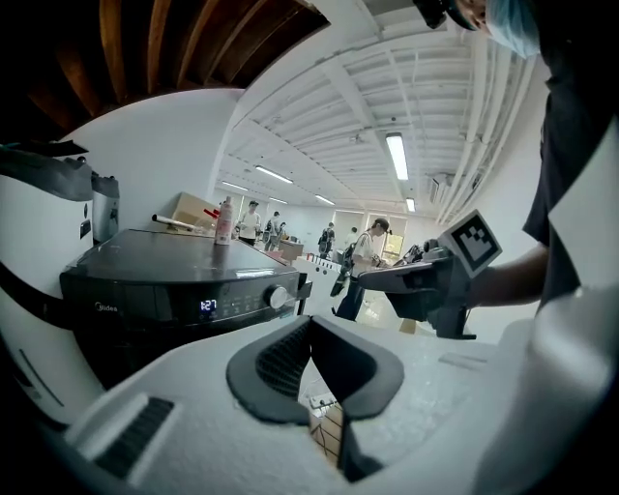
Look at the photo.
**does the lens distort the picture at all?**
yes, it's a wide fisheye view with curved lines and dark corners.

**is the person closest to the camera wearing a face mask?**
yes, a light blue one

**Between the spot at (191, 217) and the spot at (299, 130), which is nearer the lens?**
spot at (191, 217)

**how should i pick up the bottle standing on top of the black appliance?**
grip it gently and keep it upright

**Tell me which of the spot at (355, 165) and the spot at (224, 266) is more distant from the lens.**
spot at (355, 165)

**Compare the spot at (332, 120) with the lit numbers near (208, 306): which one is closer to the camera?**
lit numbers near (208, 306)

